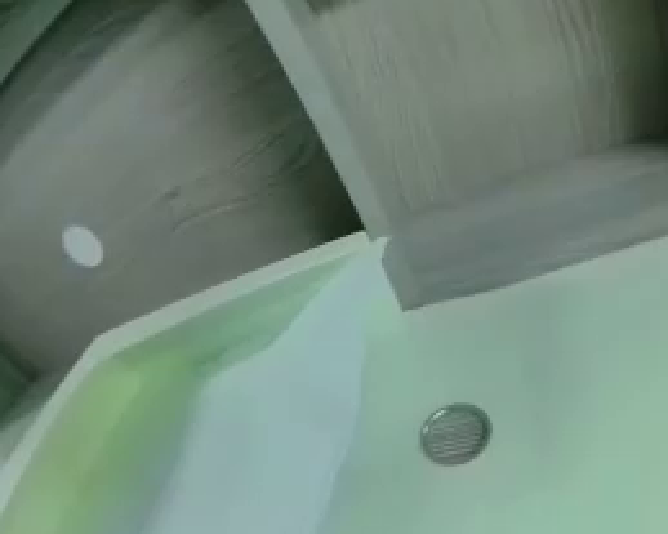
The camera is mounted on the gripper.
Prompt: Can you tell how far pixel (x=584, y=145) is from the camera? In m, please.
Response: 0.284 meters

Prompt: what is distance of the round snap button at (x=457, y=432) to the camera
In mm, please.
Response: 142 millimeters

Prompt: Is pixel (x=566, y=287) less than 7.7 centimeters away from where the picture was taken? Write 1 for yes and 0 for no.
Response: 0

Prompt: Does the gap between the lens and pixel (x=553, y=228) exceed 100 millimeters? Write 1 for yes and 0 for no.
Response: 1

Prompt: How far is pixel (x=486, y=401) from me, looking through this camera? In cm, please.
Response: 14.8 centimeters

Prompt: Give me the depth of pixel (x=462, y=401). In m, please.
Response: 0.153 meters

